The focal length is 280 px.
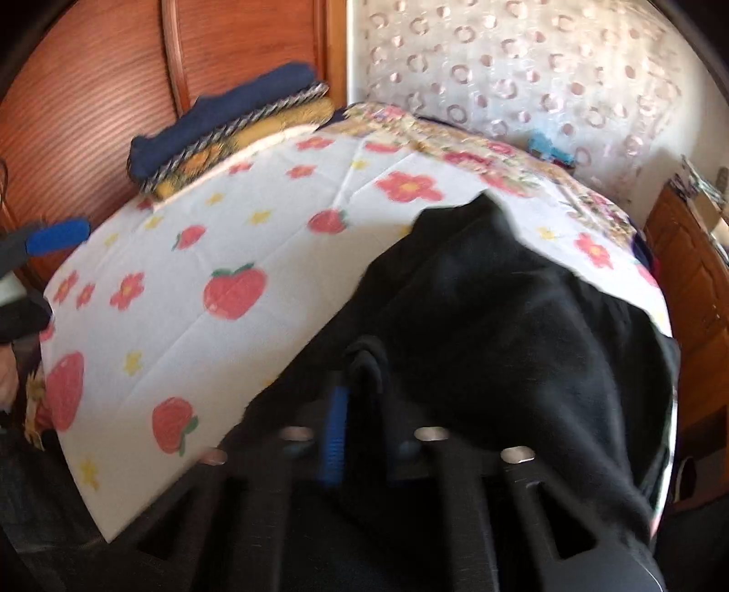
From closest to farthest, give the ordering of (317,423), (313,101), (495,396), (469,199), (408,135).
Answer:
(317,423)
(495,396)
(469,199)
(313,101)
(408,135)

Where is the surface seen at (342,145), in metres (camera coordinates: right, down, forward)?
(-0.027, -0.220, 0.329)

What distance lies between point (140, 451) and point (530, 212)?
0.382 meters

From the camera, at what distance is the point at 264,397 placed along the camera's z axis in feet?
0.442

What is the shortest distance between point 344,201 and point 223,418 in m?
0.202

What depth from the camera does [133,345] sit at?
6.04 inches

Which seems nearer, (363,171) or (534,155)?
(363,171)

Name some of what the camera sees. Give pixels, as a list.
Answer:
- black garment [500, 318]

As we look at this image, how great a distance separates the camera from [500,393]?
0.354ft

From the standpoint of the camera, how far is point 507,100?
1.233 metres

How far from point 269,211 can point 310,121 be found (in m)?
0.240

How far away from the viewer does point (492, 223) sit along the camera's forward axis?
14.5 cm

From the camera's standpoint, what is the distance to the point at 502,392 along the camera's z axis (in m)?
0.107

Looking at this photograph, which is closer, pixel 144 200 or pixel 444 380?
pixel 444 380

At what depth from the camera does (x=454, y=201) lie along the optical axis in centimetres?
24.9

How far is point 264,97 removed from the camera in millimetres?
276

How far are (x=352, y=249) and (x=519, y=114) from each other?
6.181 ft

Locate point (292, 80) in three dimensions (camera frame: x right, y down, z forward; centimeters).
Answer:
(-9.6, -31.7, 28.3)
